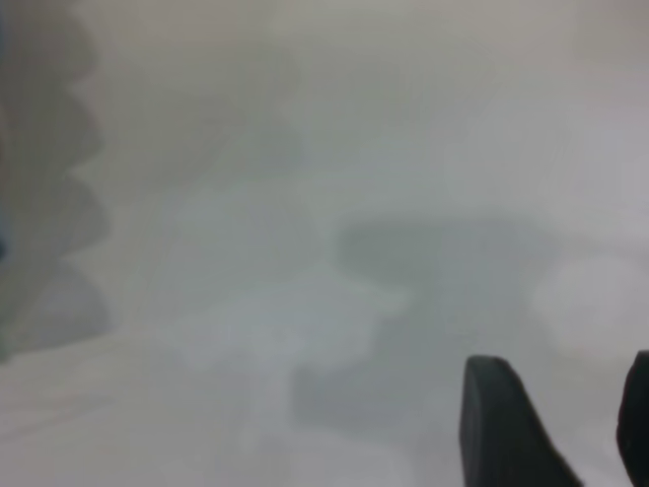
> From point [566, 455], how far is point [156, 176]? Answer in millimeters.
That's roughly 224 mm.
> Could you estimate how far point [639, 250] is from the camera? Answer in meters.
Depth: 0.288 m.
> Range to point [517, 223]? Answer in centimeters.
It's roughly 28.8 cm from the lens.
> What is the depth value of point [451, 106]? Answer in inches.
The camera is 11.5 in from point [451, 106].
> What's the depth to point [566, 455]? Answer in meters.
It's roughly 0.278 m from the lens.
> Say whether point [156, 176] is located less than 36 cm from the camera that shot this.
Yes.
